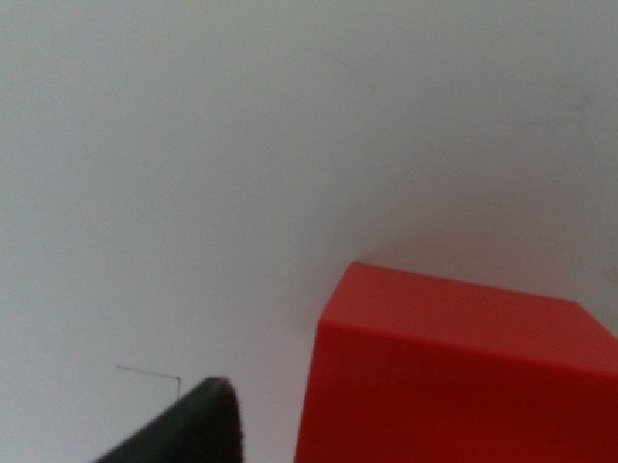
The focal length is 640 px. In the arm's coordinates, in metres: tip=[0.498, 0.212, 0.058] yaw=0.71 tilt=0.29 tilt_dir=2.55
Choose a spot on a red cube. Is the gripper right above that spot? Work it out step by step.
Red cube: at (467, 383)
Spot straight below the gripper: (431, 424)
Gap right in the picture: about 0.006 m
Gap up in the picture: about 0.013 m
Picture right, in the arm's axes = (cos(yaw), sin(yaw)) = (cos(0.71), sin(0.71)) = (0.758, 0.652)
Picture up, in the arm's axes = (-sin(yaw), cos(yaw)) = (-0.652, 0.758)
Move = gap right * picture right + gap up * picture up = 0.006 * (0.758, 0.652) + 0.013 * (-0.652, 0.758) = (-0.004, 0.014) m
Goal = tip + move = (0.498, 0.212) + (-0.004, 0.014) = (0.494, 0.226) m
Length of the move = sqrt((-0.004)^2 + 0.014^2) = 0.015 m
Lined up (within 0.02 m)? 0.015 < 0.02, so yes
